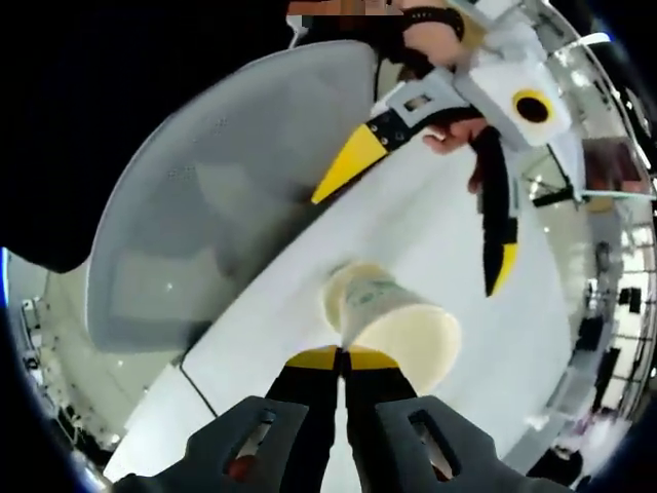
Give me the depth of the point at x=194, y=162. Roughly 14.8 centimetres from the viewpoint.
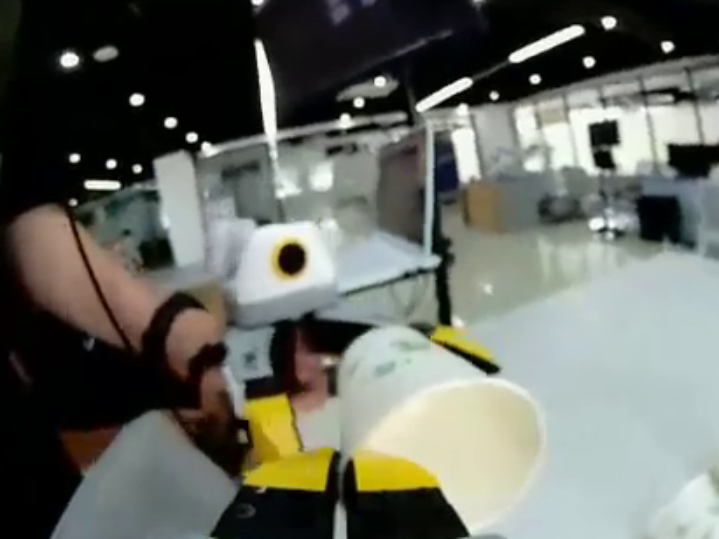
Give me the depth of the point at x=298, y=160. Roughly 568.3 centimetres from the viewpoint.
